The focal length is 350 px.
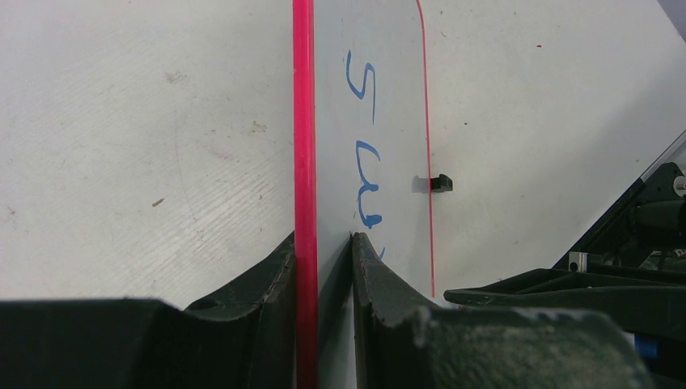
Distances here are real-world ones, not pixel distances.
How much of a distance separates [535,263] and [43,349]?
0.489 meters

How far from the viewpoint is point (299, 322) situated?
11.1 centimetres

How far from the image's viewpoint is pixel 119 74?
34.8 cm

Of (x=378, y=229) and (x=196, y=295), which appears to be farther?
(x=196, y=295)

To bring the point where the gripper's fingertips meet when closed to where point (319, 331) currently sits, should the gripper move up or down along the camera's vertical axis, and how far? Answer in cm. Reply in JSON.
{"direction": "down", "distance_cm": 2.6}

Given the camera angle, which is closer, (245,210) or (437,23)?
(245,210)

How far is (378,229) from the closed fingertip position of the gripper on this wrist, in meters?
0.046

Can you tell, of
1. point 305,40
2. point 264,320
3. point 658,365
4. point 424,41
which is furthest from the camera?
point 424,41

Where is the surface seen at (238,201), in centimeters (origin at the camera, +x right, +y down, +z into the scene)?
(-10.7, 0.2, 36.3)

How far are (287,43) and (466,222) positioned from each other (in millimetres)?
291

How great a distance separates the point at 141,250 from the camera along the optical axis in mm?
339

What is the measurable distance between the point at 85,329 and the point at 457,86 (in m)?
0.457

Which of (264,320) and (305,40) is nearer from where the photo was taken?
(264,320)

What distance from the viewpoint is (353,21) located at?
17.2 cm

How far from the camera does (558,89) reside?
46.2 centimetres

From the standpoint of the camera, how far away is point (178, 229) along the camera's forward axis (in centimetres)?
34.8

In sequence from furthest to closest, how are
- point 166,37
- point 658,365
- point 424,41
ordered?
point 424,41 > point 166,37 > point 658,365

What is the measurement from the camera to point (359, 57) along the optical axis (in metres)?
0.174

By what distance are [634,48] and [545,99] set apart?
178 mm

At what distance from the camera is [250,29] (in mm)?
381

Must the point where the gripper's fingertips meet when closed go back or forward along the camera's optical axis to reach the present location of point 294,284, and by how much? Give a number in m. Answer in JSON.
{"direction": "back", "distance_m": 0.034}

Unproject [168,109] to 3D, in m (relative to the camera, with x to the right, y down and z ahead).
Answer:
(-0.176, -0.091, 0.355)

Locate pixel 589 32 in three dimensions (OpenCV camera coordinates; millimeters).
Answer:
(346, -231, 481)

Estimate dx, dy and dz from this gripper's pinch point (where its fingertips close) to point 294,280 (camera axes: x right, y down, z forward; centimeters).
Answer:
(-1.0, 1.0, -3.5)

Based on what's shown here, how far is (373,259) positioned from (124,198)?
320mm

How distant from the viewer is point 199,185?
356mm

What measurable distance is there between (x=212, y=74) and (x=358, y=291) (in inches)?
13.51
